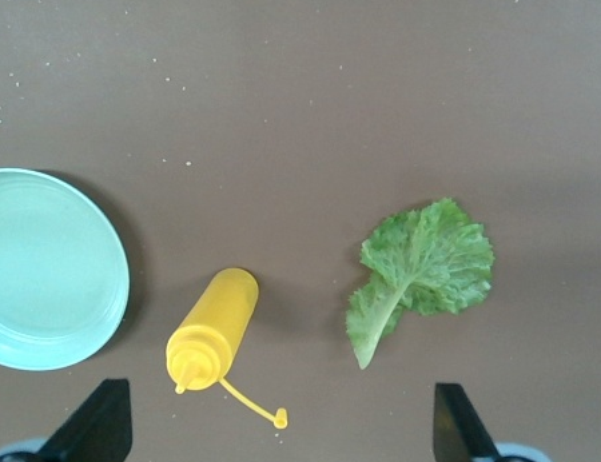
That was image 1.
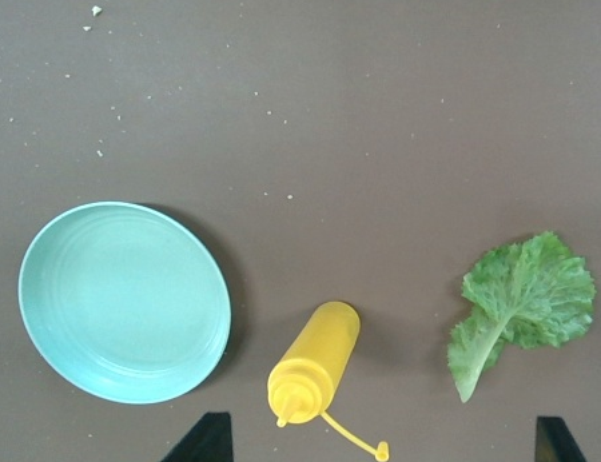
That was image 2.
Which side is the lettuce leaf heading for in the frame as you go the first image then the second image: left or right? right
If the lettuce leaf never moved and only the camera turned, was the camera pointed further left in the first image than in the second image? no
